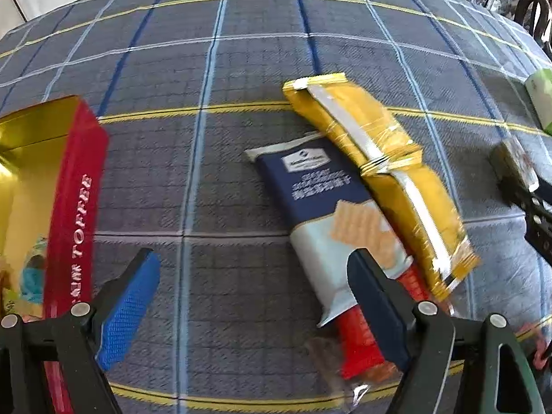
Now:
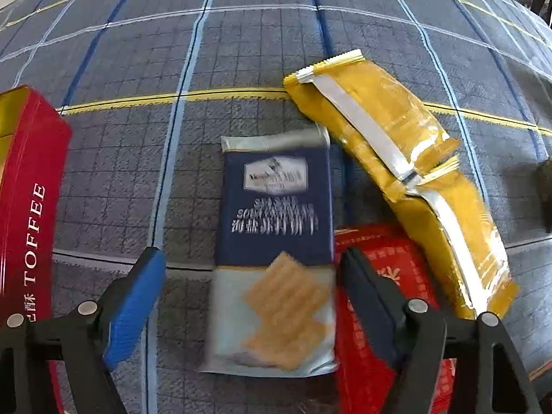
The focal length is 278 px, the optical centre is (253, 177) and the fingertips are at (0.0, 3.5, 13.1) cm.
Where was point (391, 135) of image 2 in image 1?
[367, 131]
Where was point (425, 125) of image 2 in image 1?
[392, 130]
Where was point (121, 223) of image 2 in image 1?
[158, 205]
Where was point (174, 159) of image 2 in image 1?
[200, 156]
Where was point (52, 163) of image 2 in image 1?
[95, 160]
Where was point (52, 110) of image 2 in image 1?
[94, 117]
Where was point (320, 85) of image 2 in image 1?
[312, 91]
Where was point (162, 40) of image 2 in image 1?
[181, 63]
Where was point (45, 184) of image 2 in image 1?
[91, 176]
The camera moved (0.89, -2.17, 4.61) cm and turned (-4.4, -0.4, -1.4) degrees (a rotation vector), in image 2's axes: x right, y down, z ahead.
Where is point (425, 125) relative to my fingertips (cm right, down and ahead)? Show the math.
Same point in image 1: (392, 130)
Lens distortion: too large to triangulate
Depth by eye ~ 14.1 cm
Right of the camera ~ 10.2 cm
Down from the camera ~ -3.1 cm
Offset = (right, down, depth) - fingertips = (10.2, -3.1, 14.1) - (0.0, 3.5, 13.1) = (10.2, -6.6, 1.0) cm
Between the fingers? no
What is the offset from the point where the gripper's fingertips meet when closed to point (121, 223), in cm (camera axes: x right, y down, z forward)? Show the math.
Same point in image 1: (158, 205)
Lens distortion: large, but it has little effect on this depth
Without the rotation = (158, 205) rotated by (4.4, 0.4, 1.4) degrees = (160, 181)
Disparity in y = 181 - 223 = -42 px
Pixels from centre = 181 - 177 = 4 px
Depth = (focal length * move down - pixels from centre * move ahead) / disparity = (278 * (-2.17) - 4 * 4.61) / (-42) = (-603.26 - 18.44) / (-42) = -621.7 / (-42) = 14.8 cm
Right of the camera ~ -7.8 cm
Down from the camera ~ 2.7 cm
Offset = (right, down, depth) - fingertips = (-7.8, 2.7, 14.8) - (0.0, 3.5, 13.1) = (-7.8, -0.8, 1.7) cm
Between the fingers? no
